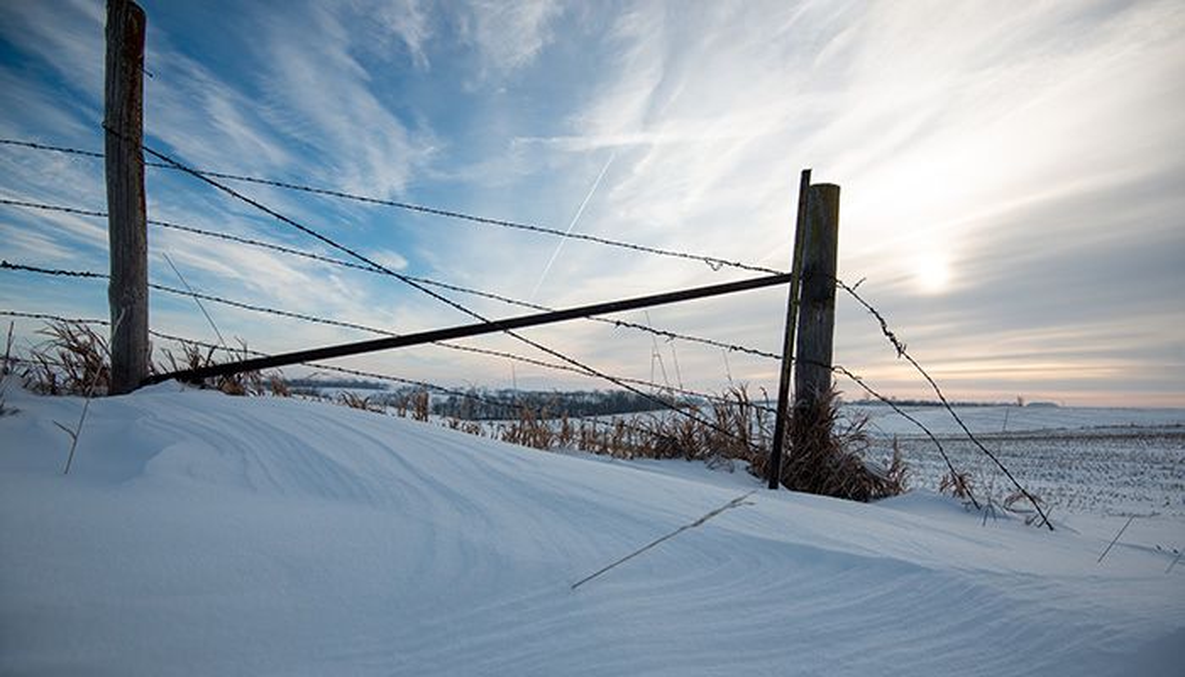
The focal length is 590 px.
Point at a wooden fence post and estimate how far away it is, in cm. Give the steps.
Location: (788, 339)
Edge pixels: (774, 488), (804, 170)
Size in pixels = √((804 - 774)² + (488 - 170)²) = 319 px
Actual size ≈ 120.0 cm
Depth = focal length · actual size / size in pixels = 590 · 120.0 / 319 = 221.9 cm
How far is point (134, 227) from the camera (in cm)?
225.1
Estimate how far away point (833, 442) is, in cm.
275.9
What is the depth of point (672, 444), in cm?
321.1
